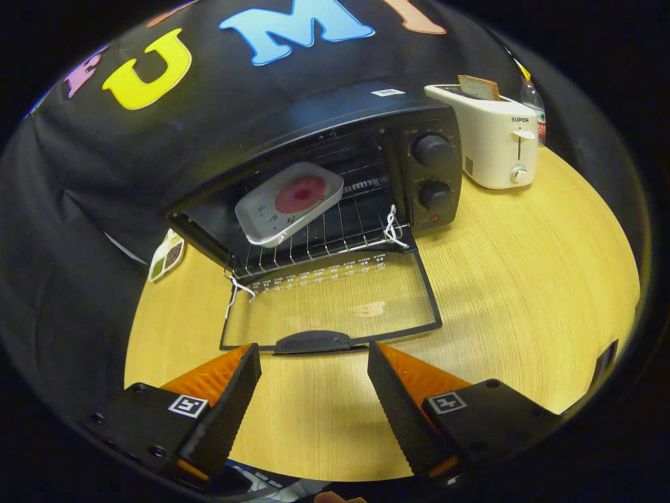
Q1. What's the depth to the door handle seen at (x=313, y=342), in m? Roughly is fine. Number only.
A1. 0.23

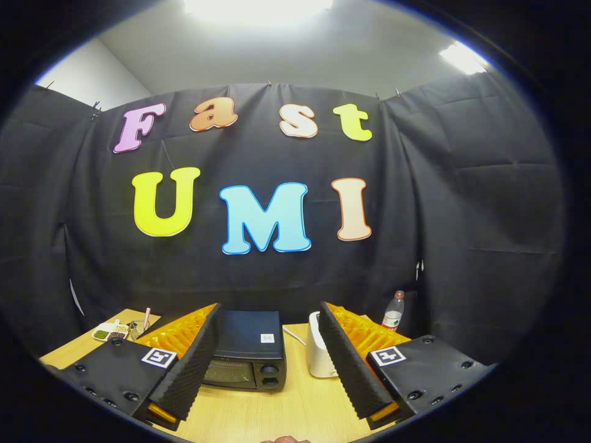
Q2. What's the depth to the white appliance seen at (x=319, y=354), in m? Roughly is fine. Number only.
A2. 0.37

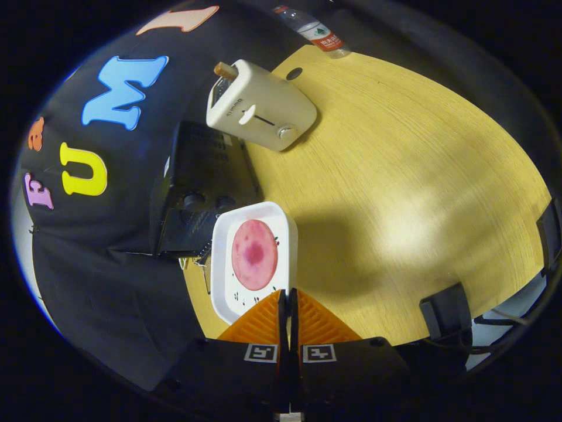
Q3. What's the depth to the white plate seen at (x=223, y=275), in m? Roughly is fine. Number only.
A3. 0.23

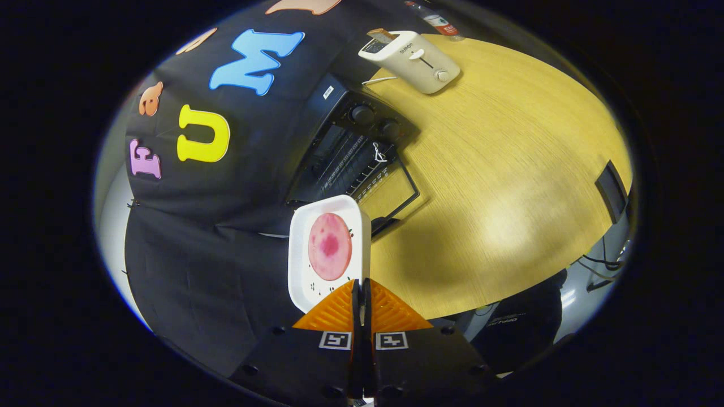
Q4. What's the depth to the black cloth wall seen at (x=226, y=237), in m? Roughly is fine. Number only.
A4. 0.70

